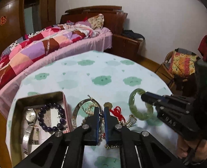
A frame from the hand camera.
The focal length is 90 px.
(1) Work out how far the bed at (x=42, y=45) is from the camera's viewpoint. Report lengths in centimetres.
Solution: approx. 66.9 centimetres
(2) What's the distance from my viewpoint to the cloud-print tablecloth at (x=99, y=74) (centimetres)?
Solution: approx. 31.3 centimetres
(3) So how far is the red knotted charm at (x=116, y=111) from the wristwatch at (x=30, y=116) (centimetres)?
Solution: approx. 23.0 centimetres
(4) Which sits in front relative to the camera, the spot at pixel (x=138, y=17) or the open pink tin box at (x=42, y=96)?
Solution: the open pink tin box at (x=42, y=96)
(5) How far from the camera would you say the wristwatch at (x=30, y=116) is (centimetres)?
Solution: approx. 15.7 centimetres
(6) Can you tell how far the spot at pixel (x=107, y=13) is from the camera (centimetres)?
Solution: approx. 133.6 centimetres
